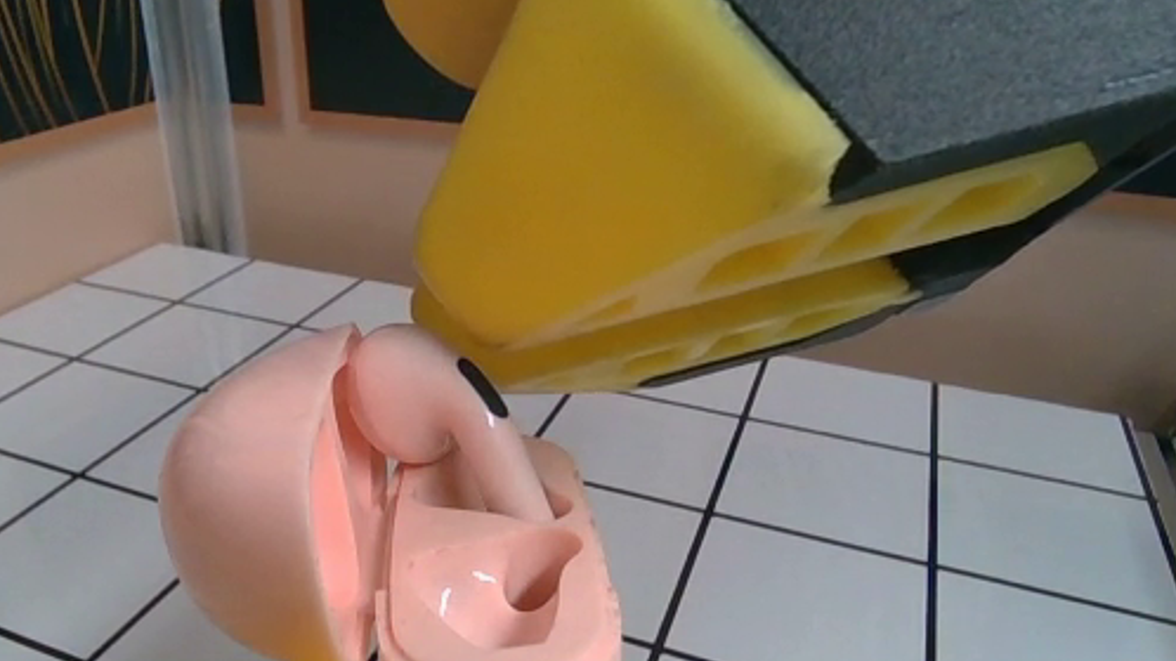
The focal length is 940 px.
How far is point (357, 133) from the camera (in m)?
0.73
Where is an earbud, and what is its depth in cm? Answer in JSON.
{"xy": [419, 400], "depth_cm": 9.0}
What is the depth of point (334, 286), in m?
0.70
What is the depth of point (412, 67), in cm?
69.4
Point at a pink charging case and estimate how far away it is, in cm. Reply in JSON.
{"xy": [492, 617], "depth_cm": 8.0}
